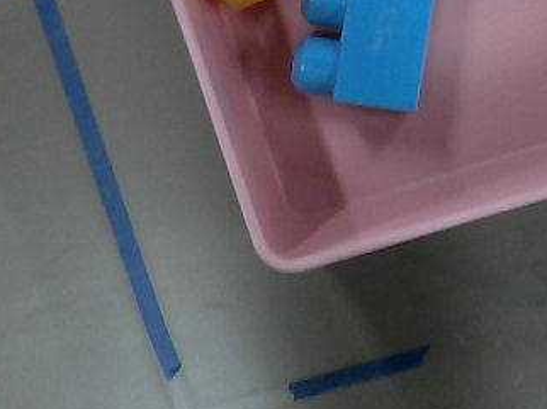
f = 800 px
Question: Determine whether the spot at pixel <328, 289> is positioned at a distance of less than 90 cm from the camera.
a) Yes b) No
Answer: a

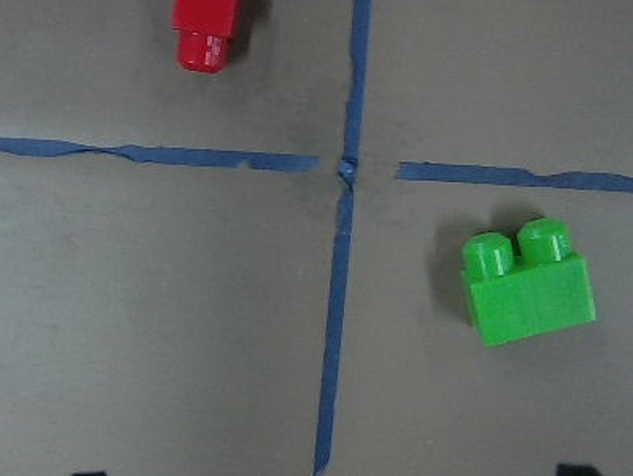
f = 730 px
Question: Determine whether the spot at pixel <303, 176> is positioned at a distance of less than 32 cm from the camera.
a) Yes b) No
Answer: b

